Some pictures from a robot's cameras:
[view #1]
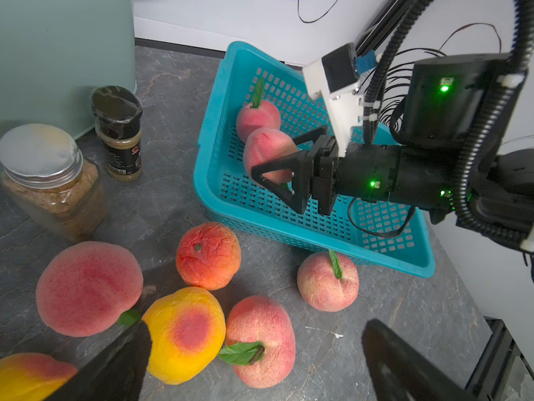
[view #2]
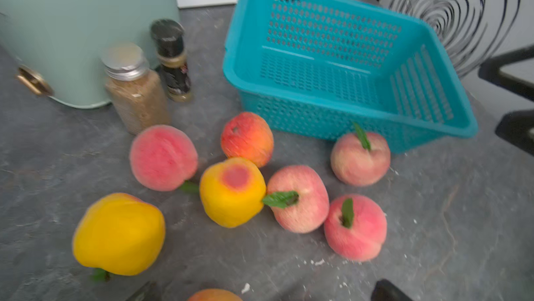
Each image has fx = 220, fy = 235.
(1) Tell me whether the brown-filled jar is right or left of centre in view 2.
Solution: Left.
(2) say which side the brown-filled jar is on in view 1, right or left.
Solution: Left.
